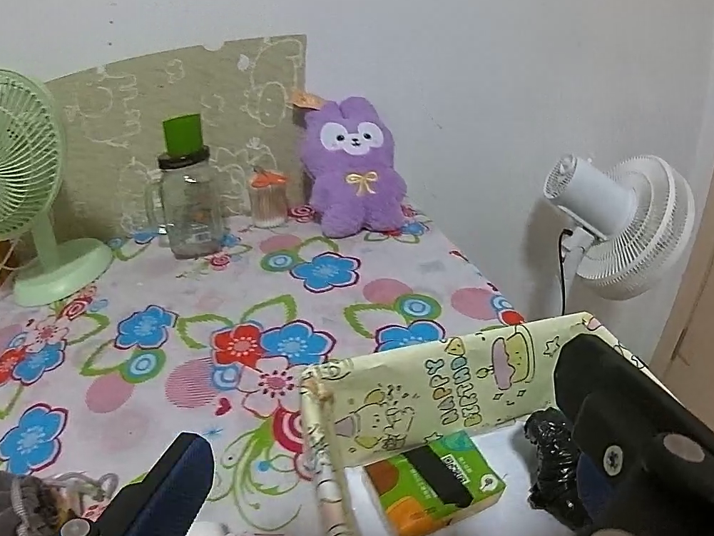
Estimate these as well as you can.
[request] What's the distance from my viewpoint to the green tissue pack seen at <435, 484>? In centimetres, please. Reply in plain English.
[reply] The green tissue pack seen at <435, 484> has a depth from the camera of 24.1 cm.
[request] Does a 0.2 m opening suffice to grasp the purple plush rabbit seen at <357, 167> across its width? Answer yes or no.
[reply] yes
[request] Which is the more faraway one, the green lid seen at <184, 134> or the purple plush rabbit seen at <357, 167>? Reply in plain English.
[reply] Between the purple plush rabbit seen at <357, 167> and the green lid seen at <184, 134>, the one that lies farther from the camera is the purple plush rabbit.
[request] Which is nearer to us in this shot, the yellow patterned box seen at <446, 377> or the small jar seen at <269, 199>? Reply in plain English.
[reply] In the depth comparison of the yellow patterned box seen at <446, 377> and the small jar seen at <269, 199>, the closer one is the yellow patterned box.
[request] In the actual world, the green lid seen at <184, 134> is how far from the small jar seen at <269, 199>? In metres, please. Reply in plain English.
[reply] The green lid seen at <184, 134> and the small jar seen at <269, 199> are 0.163 m apart.
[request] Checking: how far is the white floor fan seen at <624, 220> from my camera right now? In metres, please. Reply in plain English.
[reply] Seen from the camera, the white floor fan seen at <624, 220> lies at a depth of 0.682 m.
